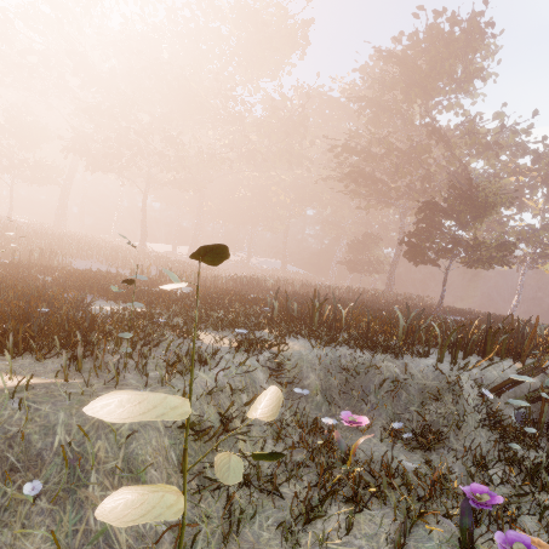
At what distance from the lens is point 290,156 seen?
50.5 m

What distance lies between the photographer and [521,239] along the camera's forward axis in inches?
1692

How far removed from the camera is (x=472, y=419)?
6.45 m

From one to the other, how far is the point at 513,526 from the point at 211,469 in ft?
11.5

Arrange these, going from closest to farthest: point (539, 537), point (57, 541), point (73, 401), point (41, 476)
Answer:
1. point (57, 541)
2. point (41, 476)
3. point (73, 401)
4. point (539, 537)

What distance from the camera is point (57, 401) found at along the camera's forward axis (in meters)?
3.45

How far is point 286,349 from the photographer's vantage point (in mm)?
7457

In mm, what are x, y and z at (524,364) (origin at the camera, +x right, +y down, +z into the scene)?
(6013, 2217, 9430)

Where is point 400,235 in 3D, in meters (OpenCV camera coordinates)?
(13.70, -3.96, 43.78)

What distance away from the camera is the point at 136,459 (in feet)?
10.8

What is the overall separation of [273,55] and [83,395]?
6214cm

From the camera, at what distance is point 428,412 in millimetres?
7005

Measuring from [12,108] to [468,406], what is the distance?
191 feet

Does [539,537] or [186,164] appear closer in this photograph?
[539,537]

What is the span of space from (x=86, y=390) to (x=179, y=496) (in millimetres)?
2557

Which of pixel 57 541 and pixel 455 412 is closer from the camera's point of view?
pixel 57 541

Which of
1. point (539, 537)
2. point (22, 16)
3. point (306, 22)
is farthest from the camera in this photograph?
point (306, 22)

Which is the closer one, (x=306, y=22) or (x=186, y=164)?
(x=186, y=164)

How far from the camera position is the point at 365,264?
4938 cm

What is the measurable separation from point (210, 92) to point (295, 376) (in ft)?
163

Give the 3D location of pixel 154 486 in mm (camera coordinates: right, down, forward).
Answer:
(-598, 1058, 1799)

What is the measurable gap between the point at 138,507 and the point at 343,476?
3916mm

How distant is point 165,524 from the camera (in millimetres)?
3237
